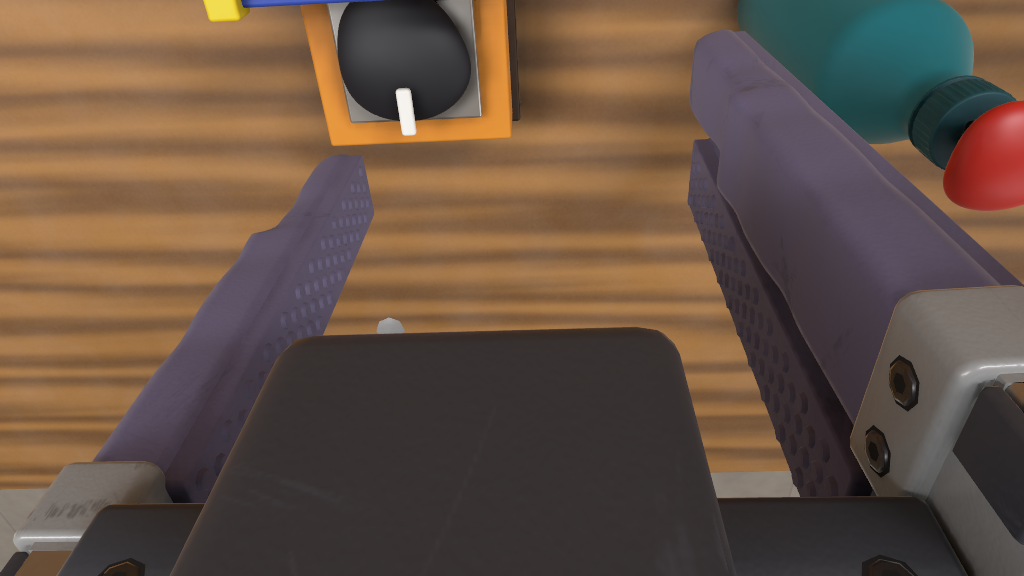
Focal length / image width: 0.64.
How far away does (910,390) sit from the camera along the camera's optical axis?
6.0 centimetres

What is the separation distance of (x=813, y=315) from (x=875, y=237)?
1.4 cm

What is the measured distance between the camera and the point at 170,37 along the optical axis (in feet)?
1.419

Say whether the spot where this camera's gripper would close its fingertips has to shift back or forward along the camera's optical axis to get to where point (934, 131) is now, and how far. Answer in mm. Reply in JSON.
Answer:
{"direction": "forward", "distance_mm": 77}

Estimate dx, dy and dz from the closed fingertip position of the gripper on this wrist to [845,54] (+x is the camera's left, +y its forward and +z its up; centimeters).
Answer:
(-13.9, 12.0, 7.3)

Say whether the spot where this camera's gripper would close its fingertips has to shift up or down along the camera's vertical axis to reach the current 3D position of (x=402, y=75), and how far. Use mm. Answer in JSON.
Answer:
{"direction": "up", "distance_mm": 85}

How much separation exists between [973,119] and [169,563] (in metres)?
0.281

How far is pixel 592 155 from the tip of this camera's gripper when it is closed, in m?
0.322

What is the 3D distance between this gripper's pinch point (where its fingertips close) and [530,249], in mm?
357

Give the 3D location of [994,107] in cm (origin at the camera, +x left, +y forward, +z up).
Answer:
(-15.8, 21.8, 5.9)

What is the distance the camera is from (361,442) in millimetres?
43

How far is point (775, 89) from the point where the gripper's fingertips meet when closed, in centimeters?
6.8

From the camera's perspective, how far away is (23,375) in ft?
1.998

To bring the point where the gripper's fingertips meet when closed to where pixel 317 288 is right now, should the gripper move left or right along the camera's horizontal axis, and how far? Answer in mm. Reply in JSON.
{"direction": "left", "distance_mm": 41}

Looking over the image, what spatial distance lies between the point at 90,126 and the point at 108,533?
49.8 centimetres

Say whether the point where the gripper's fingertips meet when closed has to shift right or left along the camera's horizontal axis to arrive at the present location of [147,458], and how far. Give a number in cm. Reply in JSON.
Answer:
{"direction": "left", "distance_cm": 5.0}

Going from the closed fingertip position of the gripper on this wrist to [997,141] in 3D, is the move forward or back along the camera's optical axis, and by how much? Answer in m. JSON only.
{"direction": "forward", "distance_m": 0.051}

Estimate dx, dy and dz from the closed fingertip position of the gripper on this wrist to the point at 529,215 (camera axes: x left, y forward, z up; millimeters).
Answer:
(-10, 339, 27)

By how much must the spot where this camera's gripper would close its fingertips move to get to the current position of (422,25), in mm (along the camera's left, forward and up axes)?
(50, 176, 107)

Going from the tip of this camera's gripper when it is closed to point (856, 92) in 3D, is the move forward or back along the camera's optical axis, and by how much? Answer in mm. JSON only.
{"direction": "forward", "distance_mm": 118}
